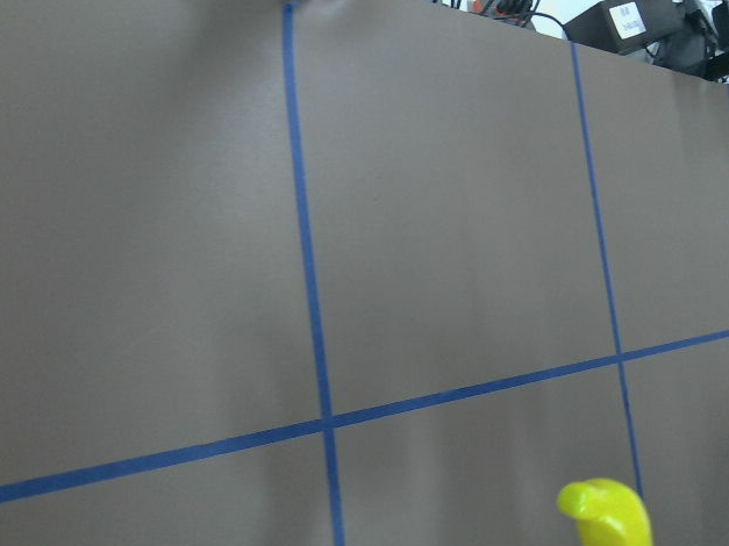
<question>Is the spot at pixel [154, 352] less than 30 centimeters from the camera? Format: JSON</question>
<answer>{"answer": false}</answer>
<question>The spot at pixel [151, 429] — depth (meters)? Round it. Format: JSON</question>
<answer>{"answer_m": 0.36}</answer>
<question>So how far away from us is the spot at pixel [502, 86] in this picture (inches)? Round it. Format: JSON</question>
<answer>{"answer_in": 23}</answer>
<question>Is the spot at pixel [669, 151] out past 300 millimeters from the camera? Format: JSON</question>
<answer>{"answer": true}</answer>
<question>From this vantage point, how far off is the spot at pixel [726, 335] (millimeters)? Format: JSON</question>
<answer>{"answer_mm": 770}</answer>
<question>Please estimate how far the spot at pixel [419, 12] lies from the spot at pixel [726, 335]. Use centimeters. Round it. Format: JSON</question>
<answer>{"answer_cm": 62}</answer>
